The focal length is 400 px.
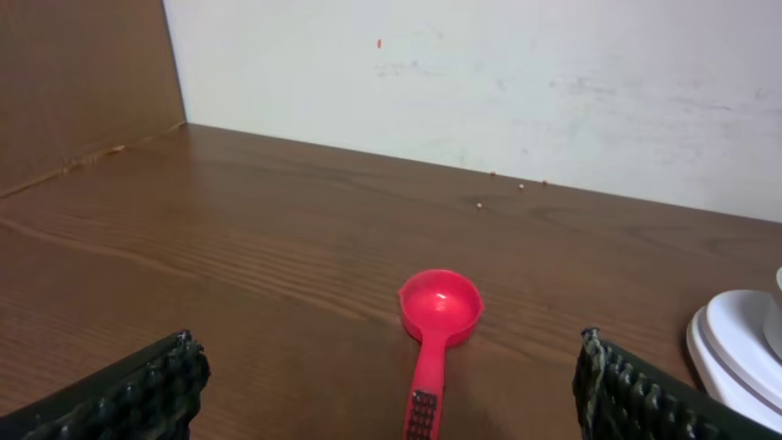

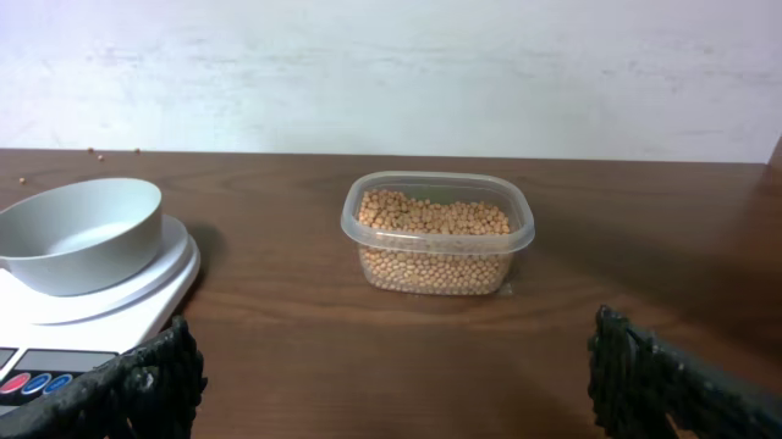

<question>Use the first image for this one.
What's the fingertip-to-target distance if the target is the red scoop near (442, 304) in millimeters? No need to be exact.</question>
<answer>230</answer>
